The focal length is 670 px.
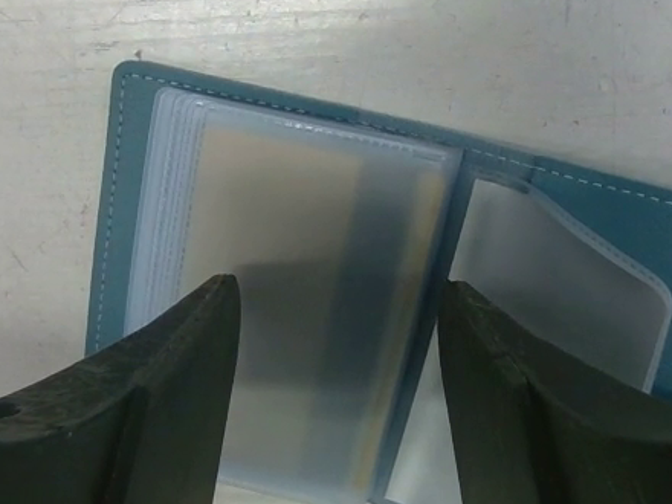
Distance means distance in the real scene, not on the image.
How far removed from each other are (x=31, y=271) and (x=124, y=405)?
11.5 cm

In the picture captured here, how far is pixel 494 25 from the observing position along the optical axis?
0.145m

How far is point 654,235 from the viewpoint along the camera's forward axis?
0.503 feet

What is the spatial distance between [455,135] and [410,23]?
28 mm

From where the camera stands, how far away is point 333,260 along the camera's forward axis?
0.525 ft

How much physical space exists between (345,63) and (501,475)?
0.098m

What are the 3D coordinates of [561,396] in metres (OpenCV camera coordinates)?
(0.028, 0.018, 0.082)

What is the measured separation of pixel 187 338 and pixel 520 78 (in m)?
0.094

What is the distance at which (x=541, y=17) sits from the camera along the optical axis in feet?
0.470

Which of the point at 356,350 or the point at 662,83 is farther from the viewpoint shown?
the point at 356,350

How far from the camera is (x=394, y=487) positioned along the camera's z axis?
0.176 meters

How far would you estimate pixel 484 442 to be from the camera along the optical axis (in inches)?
3.99

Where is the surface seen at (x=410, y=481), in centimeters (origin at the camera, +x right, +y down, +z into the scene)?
(1.9, 5.9, 17.5)

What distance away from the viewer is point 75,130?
164 mm

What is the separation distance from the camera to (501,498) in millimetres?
90

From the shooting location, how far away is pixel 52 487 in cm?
5.7

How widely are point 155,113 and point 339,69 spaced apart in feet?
0.147

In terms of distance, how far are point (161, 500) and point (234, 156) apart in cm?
8.7

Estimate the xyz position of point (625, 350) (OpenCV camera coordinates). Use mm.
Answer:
(64, 22, 146)

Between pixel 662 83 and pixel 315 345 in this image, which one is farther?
pixel 315 345
